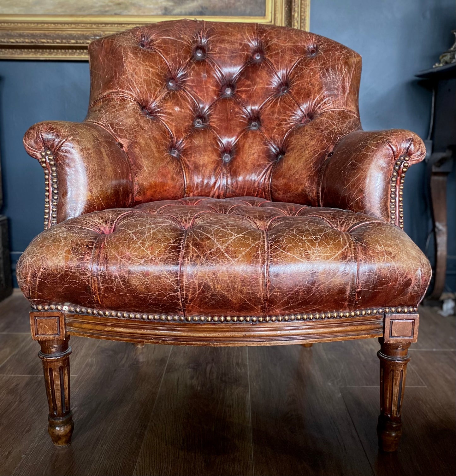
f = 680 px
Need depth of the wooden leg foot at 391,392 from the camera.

1110 mm

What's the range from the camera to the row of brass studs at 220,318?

1028 mm

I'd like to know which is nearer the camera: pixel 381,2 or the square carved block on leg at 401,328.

the square carved block on leg at 401,328

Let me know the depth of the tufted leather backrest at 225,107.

1523 mm

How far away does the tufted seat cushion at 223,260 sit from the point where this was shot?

996 mm

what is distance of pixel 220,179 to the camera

1510 mm

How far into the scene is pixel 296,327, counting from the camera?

1043 mm

